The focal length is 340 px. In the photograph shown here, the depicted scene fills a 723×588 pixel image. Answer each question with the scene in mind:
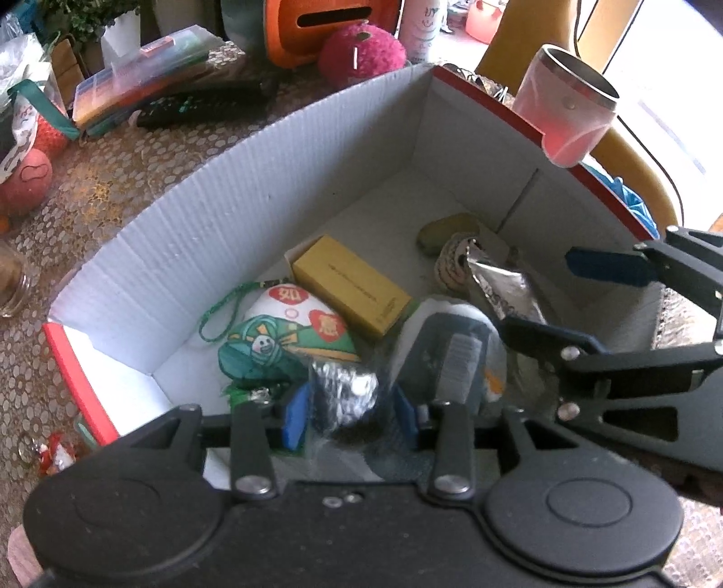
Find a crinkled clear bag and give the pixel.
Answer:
[343, 393]

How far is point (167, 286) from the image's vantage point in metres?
0.161

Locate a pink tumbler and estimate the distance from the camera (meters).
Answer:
(569, 104), 0.188 meters

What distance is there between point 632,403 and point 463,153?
216mm

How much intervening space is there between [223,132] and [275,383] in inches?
10.48

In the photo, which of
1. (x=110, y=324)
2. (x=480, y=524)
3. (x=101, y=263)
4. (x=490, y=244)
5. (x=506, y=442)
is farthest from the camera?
(x=490, y=244)

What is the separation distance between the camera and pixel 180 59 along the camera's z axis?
28.3cm

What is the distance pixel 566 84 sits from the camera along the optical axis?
183mm

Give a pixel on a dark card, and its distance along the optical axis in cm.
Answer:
[452, 353], 14.6 cm

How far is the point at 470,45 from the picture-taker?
1.521 m

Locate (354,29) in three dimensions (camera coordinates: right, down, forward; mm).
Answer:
(0, -293, 263)

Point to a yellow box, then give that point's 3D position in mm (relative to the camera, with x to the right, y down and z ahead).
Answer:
(350, 284), at (-3, -14, 199)

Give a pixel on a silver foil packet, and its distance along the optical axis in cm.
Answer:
(502,289), 17.3 cm

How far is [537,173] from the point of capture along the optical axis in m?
0.192

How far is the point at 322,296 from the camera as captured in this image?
0.201 metres

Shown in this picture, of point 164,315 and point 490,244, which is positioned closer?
point 164,315

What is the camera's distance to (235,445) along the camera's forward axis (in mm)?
73

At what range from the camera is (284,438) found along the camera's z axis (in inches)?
3.76

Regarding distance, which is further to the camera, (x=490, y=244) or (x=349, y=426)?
(x=490, y=244)

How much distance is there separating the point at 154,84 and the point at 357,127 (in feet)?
1.002

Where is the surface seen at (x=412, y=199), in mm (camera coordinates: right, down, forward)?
(48, -90, 267)

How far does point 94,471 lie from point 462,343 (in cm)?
14.4
